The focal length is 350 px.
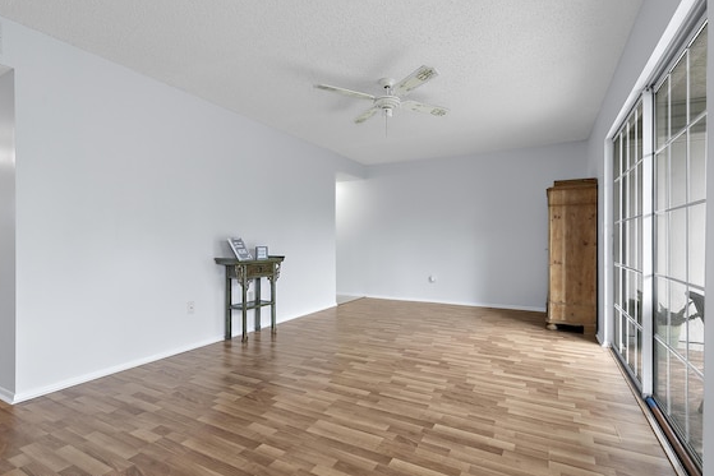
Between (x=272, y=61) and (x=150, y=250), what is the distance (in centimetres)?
200

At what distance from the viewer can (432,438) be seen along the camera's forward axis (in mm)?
1934

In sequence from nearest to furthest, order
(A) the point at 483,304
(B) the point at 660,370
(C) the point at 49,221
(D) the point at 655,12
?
(D) the point at 655,12
(B) the point at 660,370
(C) the point at 49,221
(A) the point at 483,304

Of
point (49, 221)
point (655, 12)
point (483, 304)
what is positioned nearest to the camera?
point (655, 12)

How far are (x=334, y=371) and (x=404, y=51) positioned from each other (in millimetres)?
2604

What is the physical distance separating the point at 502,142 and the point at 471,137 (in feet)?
2.01

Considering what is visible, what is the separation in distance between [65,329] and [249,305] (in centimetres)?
167

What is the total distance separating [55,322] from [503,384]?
3.34m

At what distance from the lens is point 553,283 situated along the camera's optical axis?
14.1ft

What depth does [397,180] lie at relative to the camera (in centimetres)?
662

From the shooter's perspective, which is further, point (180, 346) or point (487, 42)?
point (180, 346)

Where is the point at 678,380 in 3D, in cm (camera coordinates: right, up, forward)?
(174, -77, 186)

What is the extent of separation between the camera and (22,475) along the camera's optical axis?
5.69 ft

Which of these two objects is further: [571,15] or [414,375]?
[414,375]

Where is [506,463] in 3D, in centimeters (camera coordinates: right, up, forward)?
(73, -110, 170)

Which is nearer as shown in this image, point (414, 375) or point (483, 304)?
point (414, 375)

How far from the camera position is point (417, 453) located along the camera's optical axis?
5.90ft

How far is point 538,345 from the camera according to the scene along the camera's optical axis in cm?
363

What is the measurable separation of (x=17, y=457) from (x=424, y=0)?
131 inches

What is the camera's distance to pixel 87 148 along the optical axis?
2.85 meters

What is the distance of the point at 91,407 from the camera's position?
239 centimetres

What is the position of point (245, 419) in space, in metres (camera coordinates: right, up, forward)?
(-0.68, -1.11, 2.20)

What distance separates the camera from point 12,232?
2.50 meters
